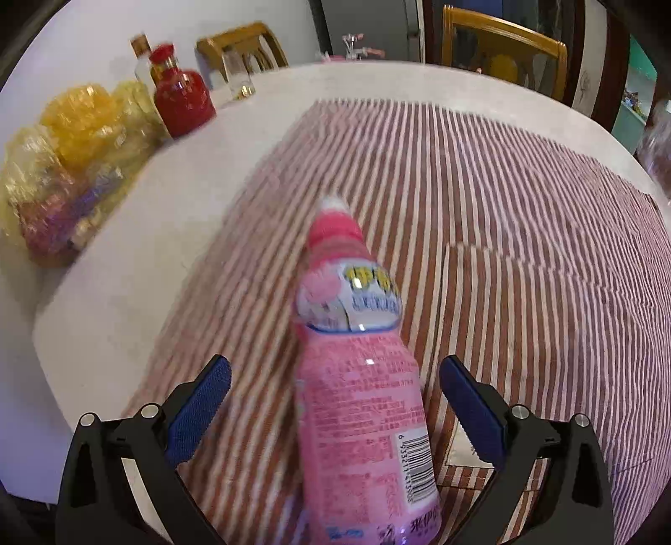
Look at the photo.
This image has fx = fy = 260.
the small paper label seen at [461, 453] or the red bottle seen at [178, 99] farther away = red bottle
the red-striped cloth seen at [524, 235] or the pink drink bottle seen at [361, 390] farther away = red-striped cloth
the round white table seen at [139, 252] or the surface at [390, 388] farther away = round white table seen at [139, 252]
